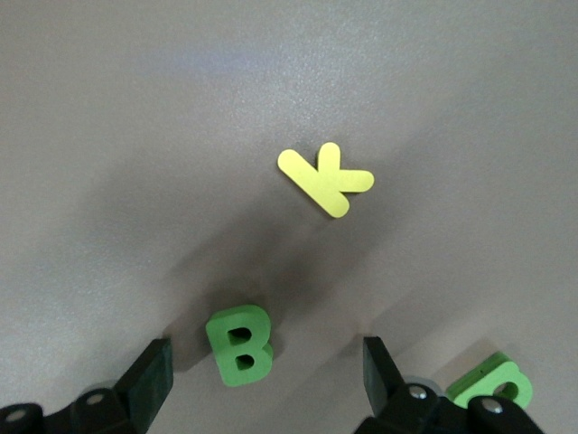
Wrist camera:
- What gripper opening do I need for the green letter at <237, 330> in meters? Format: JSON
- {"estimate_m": 0.023}
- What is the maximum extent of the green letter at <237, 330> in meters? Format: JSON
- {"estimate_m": 0.032}
